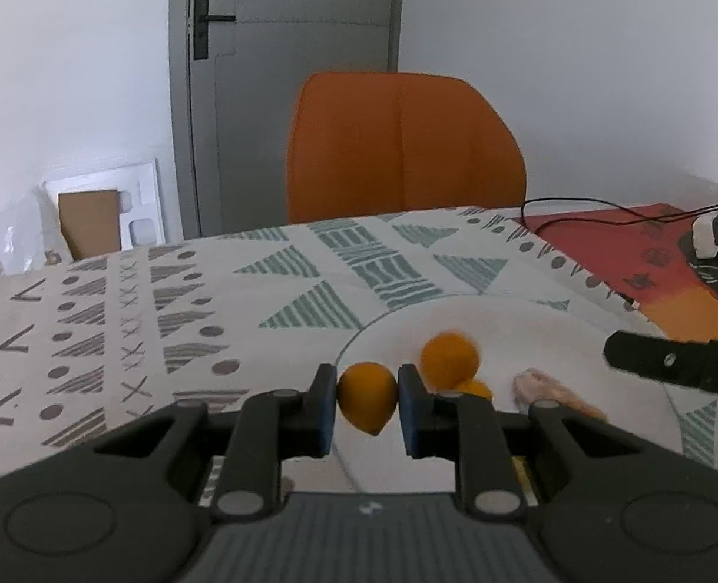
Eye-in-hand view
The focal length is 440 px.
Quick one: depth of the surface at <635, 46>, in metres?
0.688 m.
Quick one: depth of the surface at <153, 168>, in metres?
1.435 m.
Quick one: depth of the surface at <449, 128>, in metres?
0.784 m.
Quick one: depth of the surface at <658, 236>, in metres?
0.546 m.
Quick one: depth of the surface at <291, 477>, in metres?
0.219 m.
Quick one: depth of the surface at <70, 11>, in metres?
1.026 m.
